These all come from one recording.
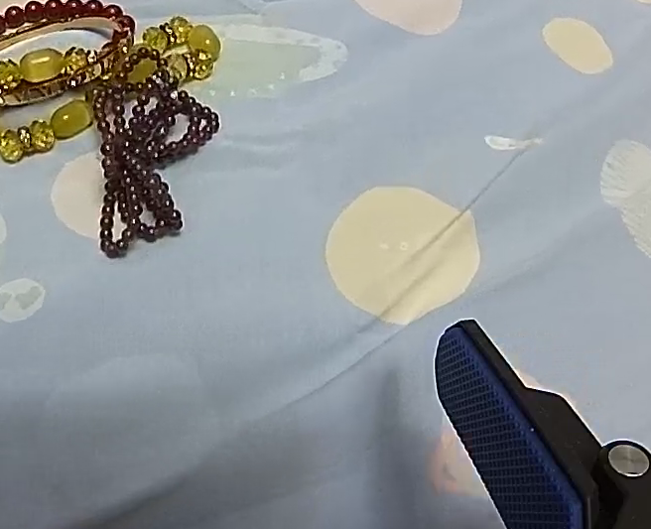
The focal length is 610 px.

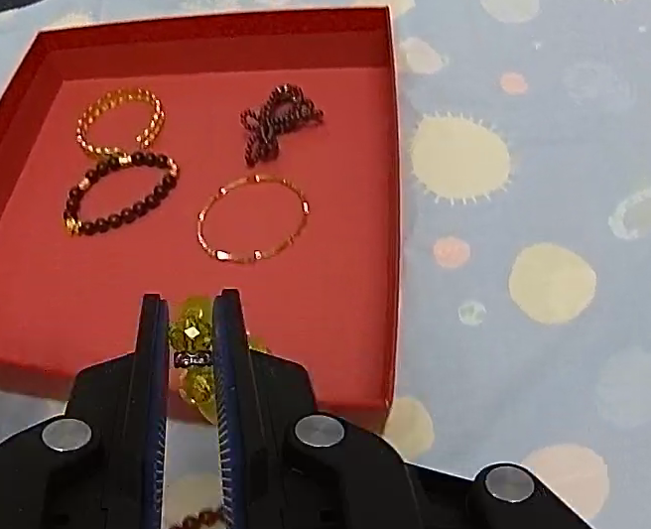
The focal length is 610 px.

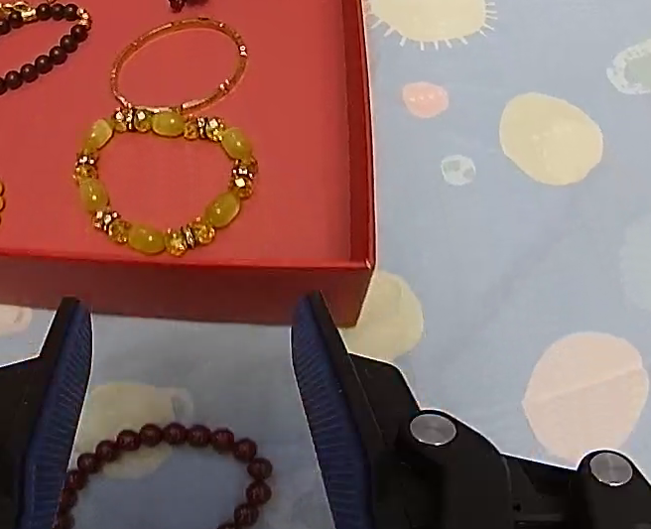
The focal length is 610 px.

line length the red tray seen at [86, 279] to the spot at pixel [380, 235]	103 mm.
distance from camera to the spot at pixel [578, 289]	213 mm.
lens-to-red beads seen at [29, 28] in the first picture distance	190 mm.
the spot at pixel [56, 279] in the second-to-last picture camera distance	319 mm.
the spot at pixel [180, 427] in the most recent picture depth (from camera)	189 mm.
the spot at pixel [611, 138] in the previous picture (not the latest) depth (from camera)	344 mm.
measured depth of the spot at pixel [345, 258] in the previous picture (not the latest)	316 mm.
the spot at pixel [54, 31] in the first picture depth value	191 mm.
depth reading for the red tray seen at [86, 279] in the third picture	174 mm.
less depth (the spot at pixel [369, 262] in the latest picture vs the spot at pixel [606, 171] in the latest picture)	The spot at pixel [369, 262] in the latest picture.
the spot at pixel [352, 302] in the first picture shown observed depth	164 mm.
